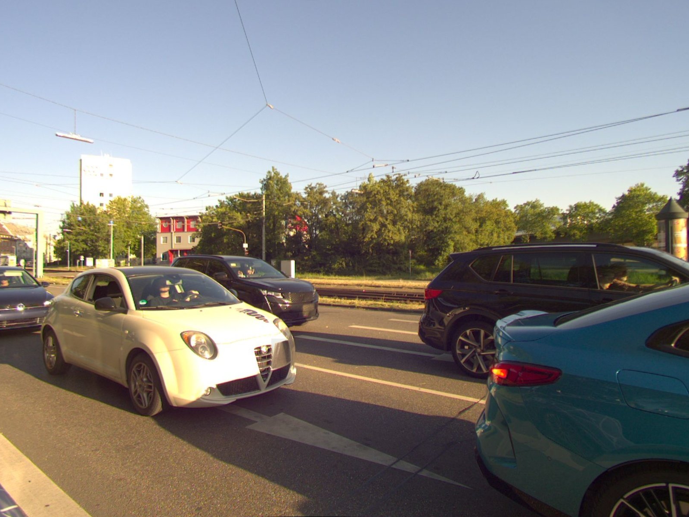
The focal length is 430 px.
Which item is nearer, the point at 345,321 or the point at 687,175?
the point at 345,321

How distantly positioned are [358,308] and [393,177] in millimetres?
35926

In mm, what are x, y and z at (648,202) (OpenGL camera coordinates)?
(51326, 9245, -76571)

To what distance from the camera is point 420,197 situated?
1938 inches

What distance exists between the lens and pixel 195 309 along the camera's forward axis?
4516mm

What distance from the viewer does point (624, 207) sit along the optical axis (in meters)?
76.2

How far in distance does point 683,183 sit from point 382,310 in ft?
218

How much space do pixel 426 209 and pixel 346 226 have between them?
631 inches

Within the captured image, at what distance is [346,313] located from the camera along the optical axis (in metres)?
13.0

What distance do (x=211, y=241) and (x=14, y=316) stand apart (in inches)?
2610

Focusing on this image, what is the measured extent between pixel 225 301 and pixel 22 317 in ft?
20.2

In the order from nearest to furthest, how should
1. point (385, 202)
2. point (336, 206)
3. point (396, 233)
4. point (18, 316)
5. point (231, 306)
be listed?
point (231, 306) < point (18, 316) < point (396, 233) < point (385, 202) < point (336, 206)

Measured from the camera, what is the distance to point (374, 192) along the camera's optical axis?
47006 mm

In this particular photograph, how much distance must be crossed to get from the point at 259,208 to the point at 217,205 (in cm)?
646

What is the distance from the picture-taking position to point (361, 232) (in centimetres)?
4823

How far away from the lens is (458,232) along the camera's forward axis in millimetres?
47594

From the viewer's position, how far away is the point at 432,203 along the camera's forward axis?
50488mm

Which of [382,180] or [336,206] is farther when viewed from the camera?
[336,206]

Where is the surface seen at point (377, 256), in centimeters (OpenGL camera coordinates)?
(367, 22, -4891)

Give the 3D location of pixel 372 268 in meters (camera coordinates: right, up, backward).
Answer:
(3.09, -1.11, -48.73)

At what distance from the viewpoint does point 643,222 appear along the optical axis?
246ft

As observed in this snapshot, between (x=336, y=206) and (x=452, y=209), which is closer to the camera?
(x=452, y=209)

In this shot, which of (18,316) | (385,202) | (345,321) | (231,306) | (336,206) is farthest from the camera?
(336,206)
